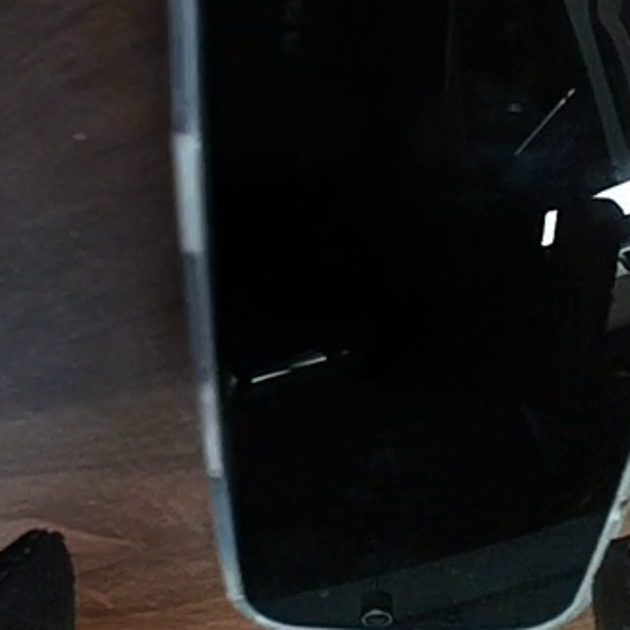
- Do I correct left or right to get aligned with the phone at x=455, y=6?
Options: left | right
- right
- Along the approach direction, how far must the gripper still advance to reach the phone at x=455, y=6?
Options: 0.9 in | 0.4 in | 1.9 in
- 0.9 in
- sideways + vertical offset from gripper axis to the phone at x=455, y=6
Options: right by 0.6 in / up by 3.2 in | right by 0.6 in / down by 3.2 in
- right by 0.6 in / up by 3.2 in
